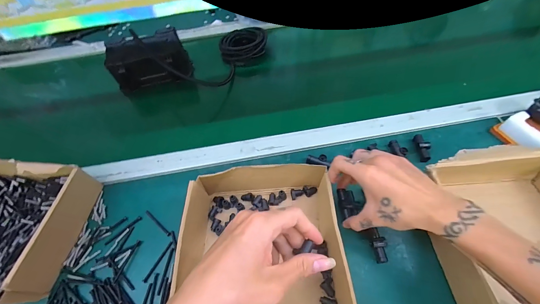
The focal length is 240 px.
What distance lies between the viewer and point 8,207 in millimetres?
389

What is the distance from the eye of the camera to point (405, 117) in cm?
47.5

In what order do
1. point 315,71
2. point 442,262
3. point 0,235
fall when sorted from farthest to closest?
point 315,71 > point 0,235 > point 442,262

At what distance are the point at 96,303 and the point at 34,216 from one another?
0.573 ft

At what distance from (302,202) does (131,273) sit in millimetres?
274

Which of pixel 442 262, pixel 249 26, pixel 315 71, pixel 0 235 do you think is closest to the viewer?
pixel 442 262

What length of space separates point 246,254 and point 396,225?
0.594ft

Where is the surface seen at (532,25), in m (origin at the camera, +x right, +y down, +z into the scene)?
(1.088, -0.526, 1.000)

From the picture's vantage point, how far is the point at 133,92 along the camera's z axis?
1.869 feet

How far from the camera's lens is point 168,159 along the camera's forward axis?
1.480ft

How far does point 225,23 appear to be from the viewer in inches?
28.14

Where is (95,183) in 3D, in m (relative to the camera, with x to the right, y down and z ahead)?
(-0.298, 0.053, 0.412)

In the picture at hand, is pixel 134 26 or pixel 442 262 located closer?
pixel 442 262

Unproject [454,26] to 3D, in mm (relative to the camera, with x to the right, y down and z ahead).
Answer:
(979, -666, 1278)

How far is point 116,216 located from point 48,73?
62.5 centimetres

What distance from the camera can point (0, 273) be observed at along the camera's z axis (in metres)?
0.312

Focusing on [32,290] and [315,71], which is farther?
[315,71]

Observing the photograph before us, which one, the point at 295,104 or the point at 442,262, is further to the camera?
the point at 295,104

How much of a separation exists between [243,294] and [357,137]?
14.25 inches

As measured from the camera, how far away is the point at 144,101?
1.958 ft

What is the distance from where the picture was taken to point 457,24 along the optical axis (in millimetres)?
1265

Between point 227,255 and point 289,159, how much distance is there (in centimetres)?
27.5

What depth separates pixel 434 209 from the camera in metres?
0.248
